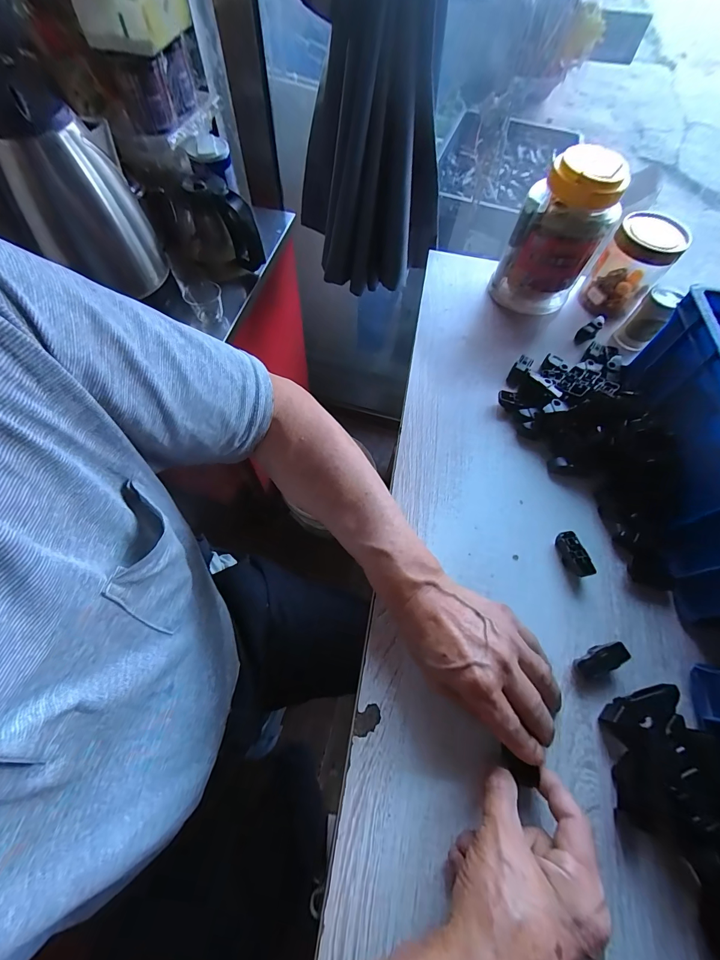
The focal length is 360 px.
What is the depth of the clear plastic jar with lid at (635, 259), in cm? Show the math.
Opposite edges: (670, 217), (586, 310)
Physical size ~ 17.9 cm
Size in pixels = sqrt((670 - 586)**2 + (310 - 217)**2) = 125 px
Depth = focal length * physical size / size in pixels = 360 * 17.9 / 125 = 51.6 cm
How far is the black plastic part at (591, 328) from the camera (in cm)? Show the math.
Opposite edges: (573, 343), (605, 320)
Physical size ~ 5.7 cm
Size in pixels = sqrt((605 - 573)**2 + (343 - 320)**2) = 39 px
Depth = focal length * physical size / size in pixels = 360 * 5.7 / 39 = 52.6 cm
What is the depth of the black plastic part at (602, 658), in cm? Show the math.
Opposite edges: (577, 673), (625, 646)
Physical size ~ 4.9 cm
Size in pixels = sqrt((625 - 577)**2 + (673 - 646)**2) = 55 px
Depth = focal length * physical size / size in pixels = 360 * 4.9 / 55 = 32.1 cm
